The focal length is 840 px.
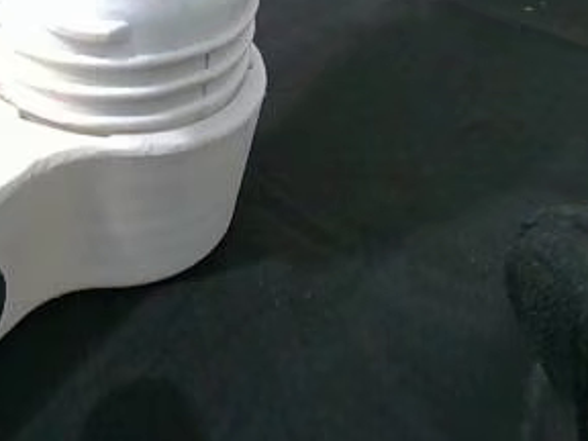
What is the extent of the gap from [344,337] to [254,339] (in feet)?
0.059

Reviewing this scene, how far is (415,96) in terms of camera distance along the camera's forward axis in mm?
237

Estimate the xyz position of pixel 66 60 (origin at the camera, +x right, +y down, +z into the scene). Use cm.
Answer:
(-3.5, -2.5, 12.4)

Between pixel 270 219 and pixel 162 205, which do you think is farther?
pixel 270 219

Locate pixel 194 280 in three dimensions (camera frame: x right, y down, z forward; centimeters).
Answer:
(-2.0, 1.2, 17.0)

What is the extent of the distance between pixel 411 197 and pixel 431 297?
0.106 ft

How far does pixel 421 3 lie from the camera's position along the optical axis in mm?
284

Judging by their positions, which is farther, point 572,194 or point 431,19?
point 431,19

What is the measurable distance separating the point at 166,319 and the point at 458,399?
5.7 cm

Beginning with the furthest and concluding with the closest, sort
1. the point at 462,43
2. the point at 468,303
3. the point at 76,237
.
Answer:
the point at 462,43 → the point at 468,303 → the point at 76,237

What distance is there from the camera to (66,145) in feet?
0.429

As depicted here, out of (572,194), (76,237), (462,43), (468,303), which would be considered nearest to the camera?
(76,237)

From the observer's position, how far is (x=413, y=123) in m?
0.227

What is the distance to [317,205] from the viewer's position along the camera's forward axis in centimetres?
19.5

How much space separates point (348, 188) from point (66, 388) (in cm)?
8.5

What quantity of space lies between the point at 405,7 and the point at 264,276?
140mm

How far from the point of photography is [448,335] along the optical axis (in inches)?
6.75

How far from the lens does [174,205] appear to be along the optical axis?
151mm

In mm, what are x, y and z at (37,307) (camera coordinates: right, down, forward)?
(-49, 17, 158)

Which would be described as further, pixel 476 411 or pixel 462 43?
pixel 462 43

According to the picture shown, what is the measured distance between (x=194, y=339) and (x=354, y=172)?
0.221ft

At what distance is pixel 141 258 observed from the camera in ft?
0.517

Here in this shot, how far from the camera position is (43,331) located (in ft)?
0.506
